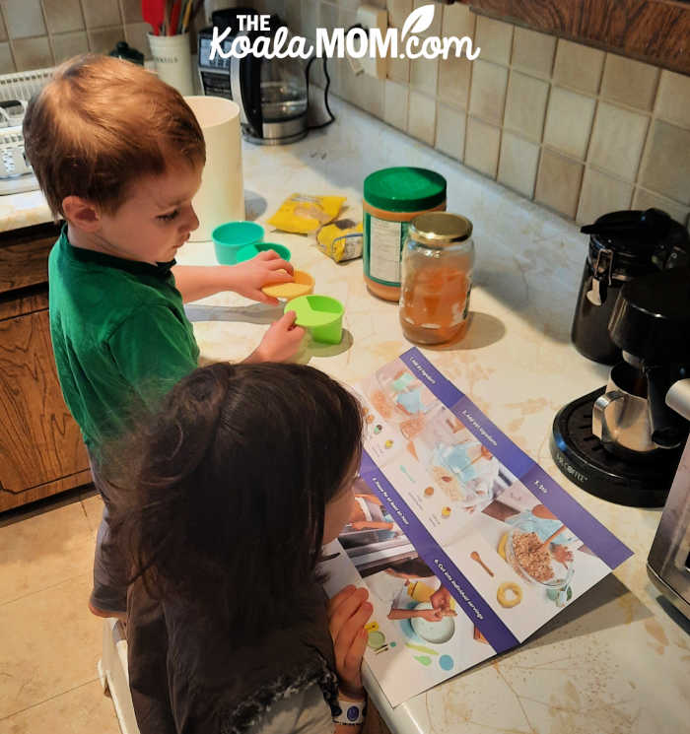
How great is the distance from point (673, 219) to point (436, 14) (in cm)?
67

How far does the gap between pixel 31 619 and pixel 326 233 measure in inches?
44.4

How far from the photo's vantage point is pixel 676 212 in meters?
1.08

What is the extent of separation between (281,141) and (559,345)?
0.98 meters

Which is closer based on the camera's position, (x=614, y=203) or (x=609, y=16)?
(x=609, y=16)

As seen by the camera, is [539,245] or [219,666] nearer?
[219,666]

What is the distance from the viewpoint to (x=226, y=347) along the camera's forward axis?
110 cm

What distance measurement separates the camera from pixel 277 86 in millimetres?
1784

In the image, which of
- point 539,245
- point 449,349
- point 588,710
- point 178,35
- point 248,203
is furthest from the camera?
point 178,35

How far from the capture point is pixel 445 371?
3.45 ft

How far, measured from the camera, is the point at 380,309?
3.89ft

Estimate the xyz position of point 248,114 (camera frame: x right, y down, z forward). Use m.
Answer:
(-0.23, -0.60, 1.72)

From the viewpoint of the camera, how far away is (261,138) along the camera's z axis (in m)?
1.76

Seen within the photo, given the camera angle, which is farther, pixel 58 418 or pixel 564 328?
pixel 58 418

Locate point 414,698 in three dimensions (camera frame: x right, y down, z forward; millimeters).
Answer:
(63, 302, 658)

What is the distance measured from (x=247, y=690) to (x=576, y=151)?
99 cm

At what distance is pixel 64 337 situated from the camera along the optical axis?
931 mm

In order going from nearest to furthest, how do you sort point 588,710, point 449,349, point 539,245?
1. point 588,710
2. point 449,349
3. point 539,245

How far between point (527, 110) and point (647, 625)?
2.99 ft

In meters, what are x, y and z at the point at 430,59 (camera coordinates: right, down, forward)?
(0.17, -0.63, 1.48)

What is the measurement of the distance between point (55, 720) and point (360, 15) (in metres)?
1.64

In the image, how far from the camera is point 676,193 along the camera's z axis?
1076mm

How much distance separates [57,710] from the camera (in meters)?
1.51
